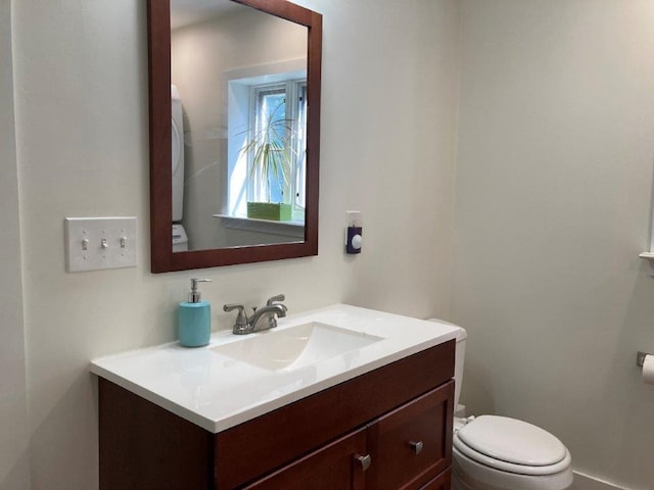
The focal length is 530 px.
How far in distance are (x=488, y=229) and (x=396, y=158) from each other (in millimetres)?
577

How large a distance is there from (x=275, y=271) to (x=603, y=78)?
1.46 metres

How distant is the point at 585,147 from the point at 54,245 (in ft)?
6.19

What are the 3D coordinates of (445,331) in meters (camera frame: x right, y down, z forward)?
(0.35, 0.25, 1.55)

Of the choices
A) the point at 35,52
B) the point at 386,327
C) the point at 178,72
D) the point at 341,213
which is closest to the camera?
the point at 35,52

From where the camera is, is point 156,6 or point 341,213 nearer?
point 156,6

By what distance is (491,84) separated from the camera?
230cm

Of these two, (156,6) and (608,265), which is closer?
(156,6)

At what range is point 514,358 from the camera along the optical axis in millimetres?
2303

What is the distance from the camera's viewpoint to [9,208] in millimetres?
1059

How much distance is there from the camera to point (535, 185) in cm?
219

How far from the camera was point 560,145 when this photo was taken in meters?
2.12

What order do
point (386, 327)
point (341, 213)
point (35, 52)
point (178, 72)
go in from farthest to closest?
point (341, 213) → point (386, 327) → point (178, 72) → point (35, 52)

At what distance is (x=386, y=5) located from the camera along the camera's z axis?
6.51 feet

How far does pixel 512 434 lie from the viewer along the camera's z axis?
1882mm

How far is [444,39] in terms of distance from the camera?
229 cm

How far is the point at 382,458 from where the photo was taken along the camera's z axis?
1321 millimetres

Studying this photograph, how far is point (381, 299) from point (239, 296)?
0.73 meters

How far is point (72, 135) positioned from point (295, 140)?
2.30ft

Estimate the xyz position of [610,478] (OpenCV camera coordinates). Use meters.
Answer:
(1.12, 0.93, 2.08)

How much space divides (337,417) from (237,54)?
102cm

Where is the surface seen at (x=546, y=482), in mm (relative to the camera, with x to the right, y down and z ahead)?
(699, 758, 1677)

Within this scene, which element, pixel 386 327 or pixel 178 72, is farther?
pixel 386 327
